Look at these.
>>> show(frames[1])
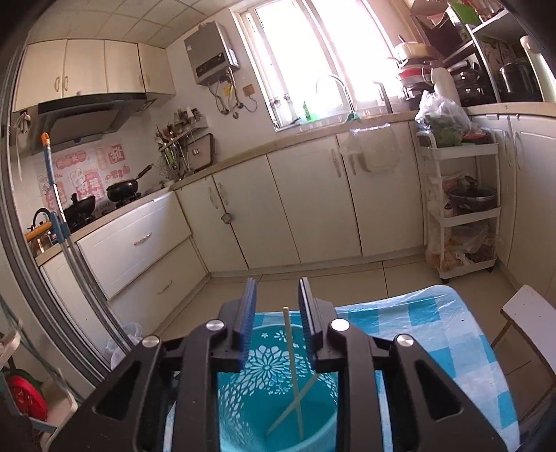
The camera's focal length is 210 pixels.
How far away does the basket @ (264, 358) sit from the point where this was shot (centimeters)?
Around 19.6 cm
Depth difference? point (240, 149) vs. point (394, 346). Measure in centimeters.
Around 156.3 cm
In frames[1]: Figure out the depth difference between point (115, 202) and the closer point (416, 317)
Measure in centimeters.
Around 96.4 cm
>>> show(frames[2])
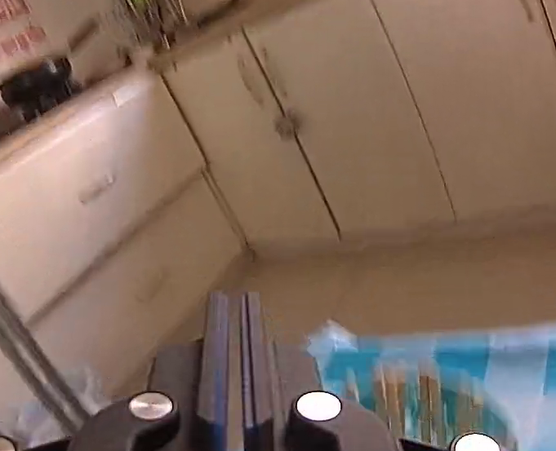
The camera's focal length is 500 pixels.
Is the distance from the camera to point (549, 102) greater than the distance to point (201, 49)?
Nope
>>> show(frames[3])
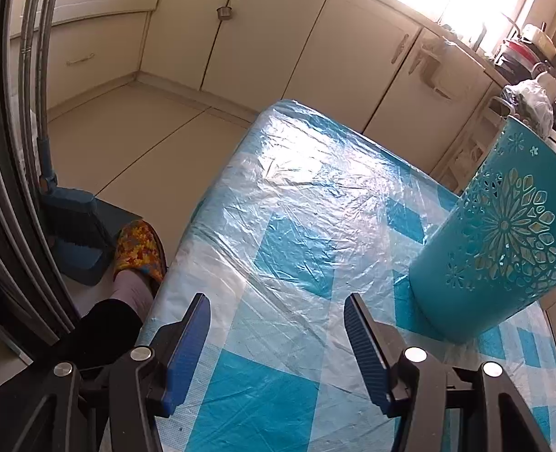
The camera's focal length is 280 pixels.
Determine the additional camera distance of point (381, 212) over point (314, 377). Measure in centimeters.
Around 13.9 cm
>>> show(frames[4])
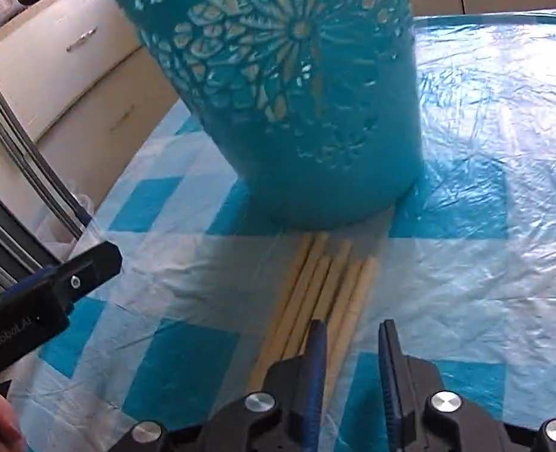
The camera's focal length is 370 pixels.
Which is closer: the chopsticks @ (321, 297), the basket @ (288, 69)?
The basket
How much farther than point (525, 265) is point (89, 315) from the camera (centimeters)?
Around 9.4 cm
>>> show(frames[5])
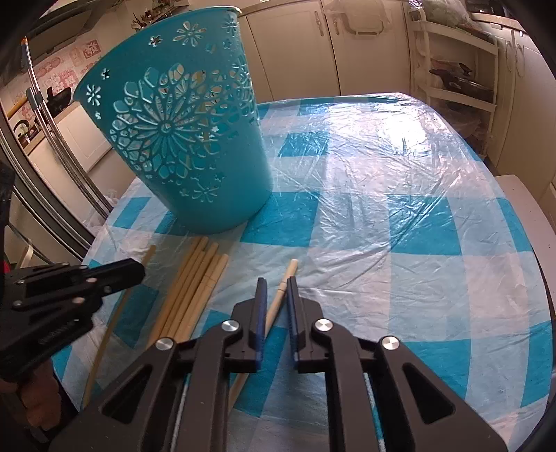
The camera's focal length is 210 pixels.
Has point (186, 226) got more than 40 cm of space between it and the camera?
Nope
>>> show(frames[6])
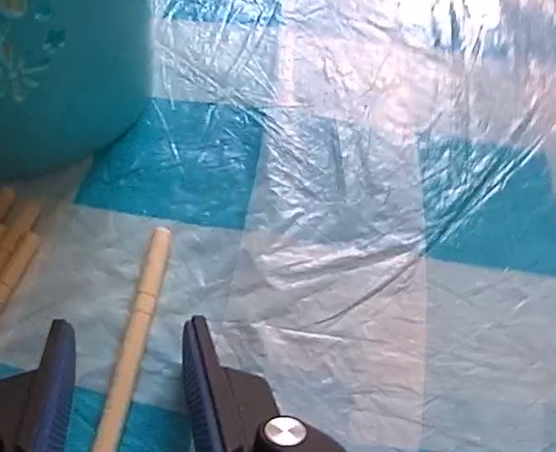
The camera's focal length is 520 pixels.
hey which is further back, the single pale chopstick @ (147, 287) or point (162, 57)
Point (162, 57)
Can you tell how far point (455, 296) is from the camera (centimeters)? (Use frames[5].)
Around 9.1 cm
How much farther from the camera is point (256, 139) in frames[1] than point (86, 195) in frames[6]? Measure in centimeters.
140.3 cm
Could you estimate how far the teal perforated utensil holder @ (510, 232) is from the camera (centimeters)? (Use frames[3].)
Around 13.2 cm
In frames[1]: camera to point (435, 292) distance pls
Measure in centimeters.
Around 30.4 cm
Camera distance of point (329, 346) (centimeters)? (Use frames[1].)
Around 7.2 cm
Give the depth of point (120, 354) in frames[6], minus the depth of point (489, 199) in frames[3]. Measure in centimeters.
-2.4 cm
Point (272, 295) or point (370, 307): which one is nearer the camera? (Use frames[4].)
Point (370, 307)
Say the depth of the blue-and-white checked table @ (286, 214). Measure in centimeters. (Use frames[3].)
Around 21.5 cm
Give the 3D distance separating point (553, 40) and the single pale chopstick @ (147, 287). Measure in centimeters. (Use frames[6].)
Around 23.7 cm
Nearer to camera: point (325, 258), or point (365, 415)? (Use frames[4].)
Point (365, 415)
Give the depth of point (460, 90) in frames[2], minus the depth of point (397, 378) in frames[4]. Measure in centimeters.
98.1 cm
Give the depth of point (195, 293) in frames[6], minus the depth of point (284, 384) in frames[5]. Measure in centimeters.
4.6 cm
